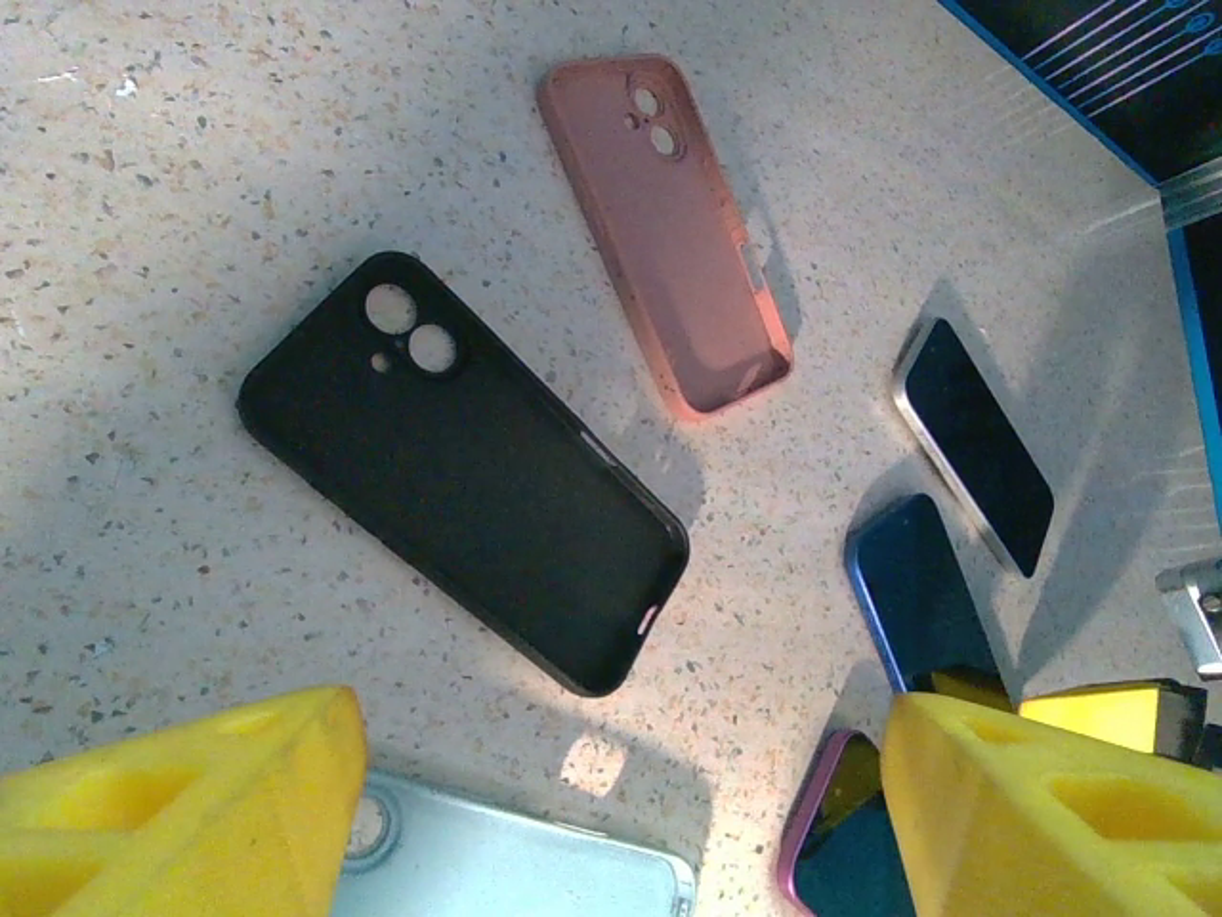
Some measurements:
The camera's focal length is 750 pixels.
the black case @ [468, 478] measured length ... 0.151 m.
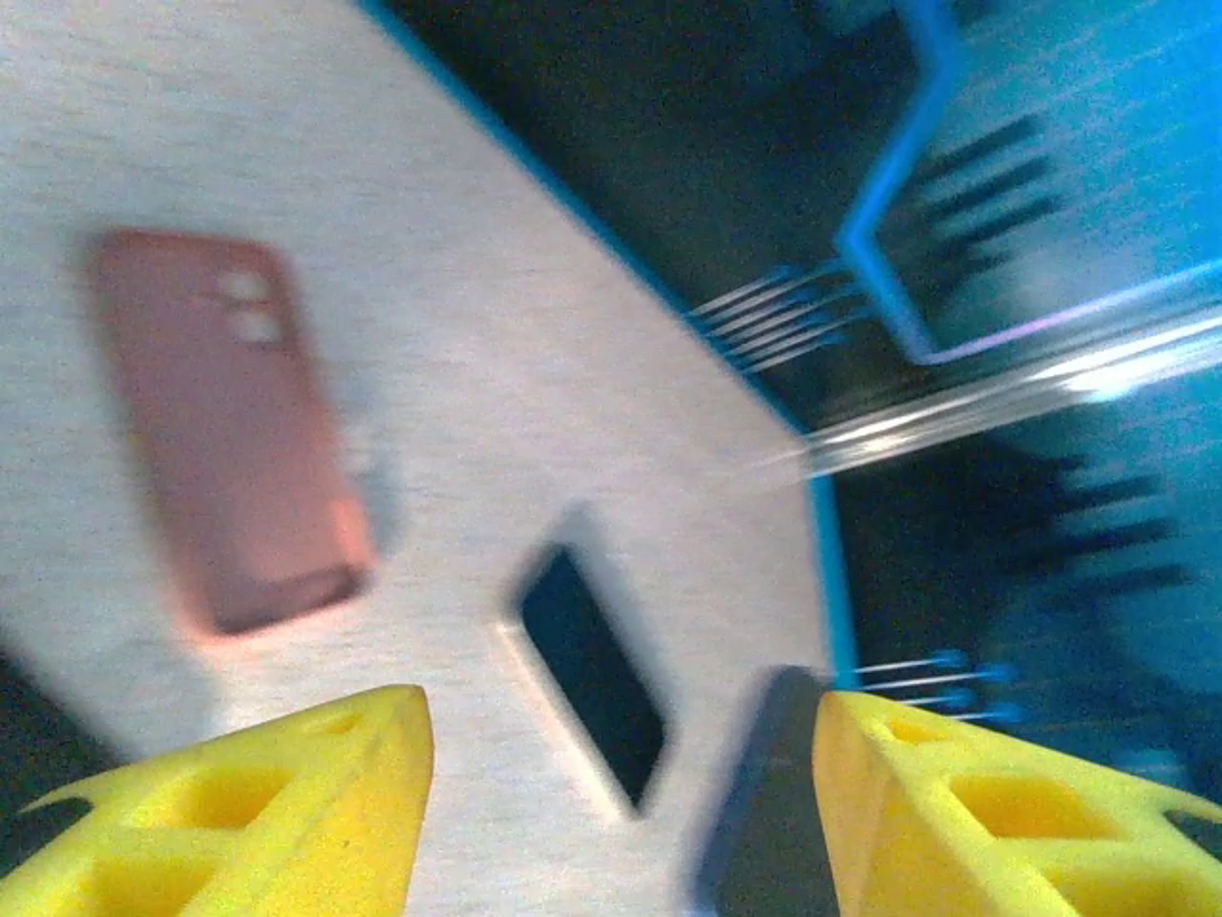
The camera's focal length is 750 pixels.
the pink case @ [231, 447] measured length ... 0.150 m.
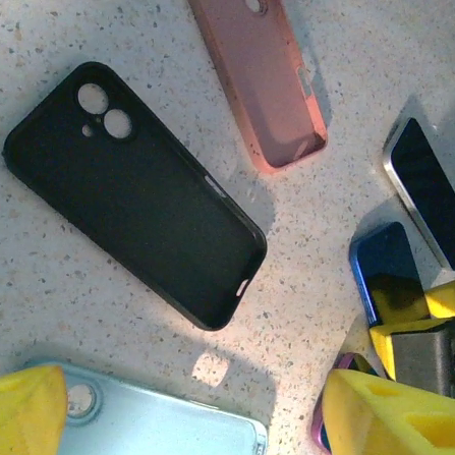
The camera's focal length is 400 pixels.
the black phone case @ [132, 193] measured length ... 0.152 m.
